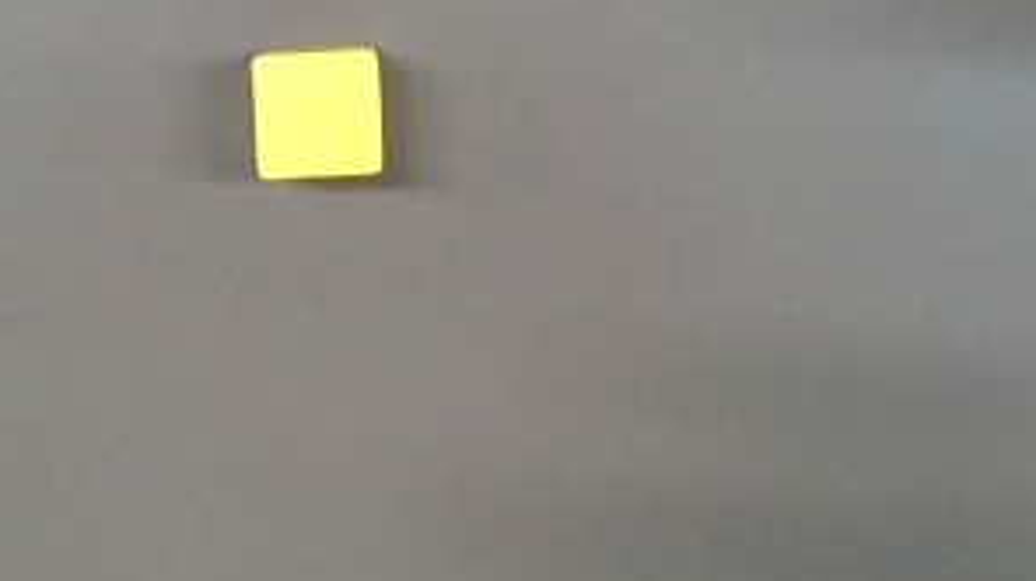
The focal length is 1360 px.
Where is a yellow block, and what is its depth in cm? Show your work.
Position in the image: (313, 92)
Edges: (315, 49), (321, 175)
Size in the image = √((321 - 315)² + (175 - 49)²) = 126 px
Real size ≈ 4.9 cm
Distance = focal length · real size / size in the image = 1360 · 4.9 / 126 = 52.9 cm
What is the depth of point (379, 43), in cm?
57.9
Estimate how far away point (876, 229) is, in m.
0.584
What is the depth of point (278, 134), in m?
0.534
